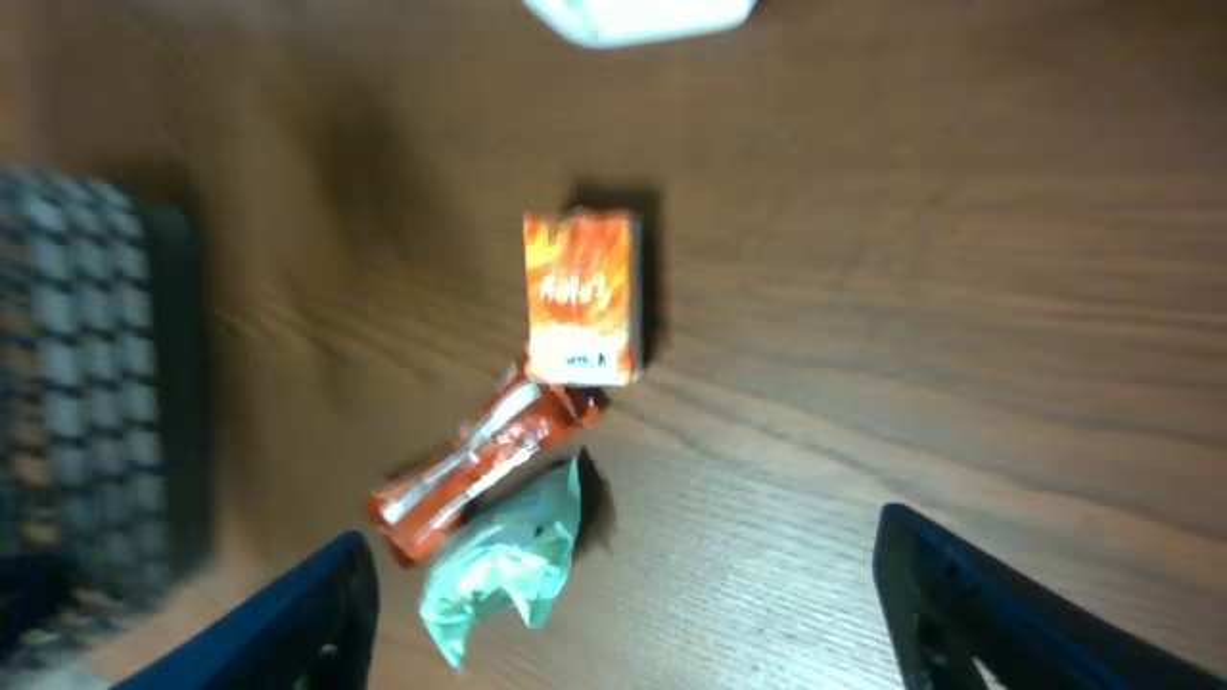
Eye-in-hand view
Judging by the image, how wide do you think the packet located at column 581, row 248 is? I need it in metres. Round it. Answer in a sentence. It measures about 0.05m.
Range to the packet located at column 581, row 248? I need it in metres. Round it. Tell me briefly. 0.27m, roughly.
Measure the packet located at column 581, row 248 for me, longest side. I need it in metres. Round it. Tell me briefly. Maybe 0.07m.
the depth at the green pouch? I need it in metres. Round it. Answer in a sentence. The depth is 0.29m.
